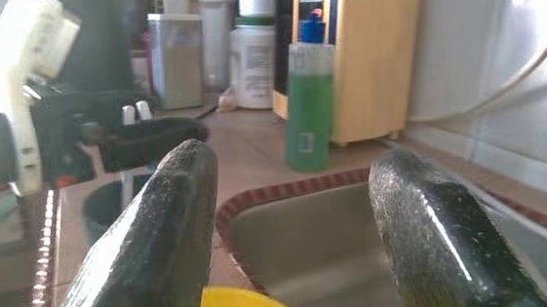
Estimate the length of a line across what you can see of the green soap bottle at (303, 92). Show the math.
Actual size ≈ 5.7 cm
Opposite edges: (287, 92), (331, 93)
Size in pixels = √((331 - 287)² + (93 - 92)²) = 44 px
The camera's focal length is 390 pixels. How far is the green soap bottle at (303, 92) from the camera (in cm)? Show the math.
Depth = focal length × actual size / size in pixels = 390 × 5.7 / 44 = 50.5 cm
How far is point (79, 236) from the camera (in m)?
0.386
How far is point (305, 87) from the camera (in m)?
0.504
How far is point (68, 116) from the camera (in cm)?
23.5
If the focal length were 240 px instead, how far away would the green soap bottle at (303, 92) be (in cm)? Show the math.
Depth = focal length × actual size / size in pixels = 240 × 5.7 / 44 = 31.1 cm
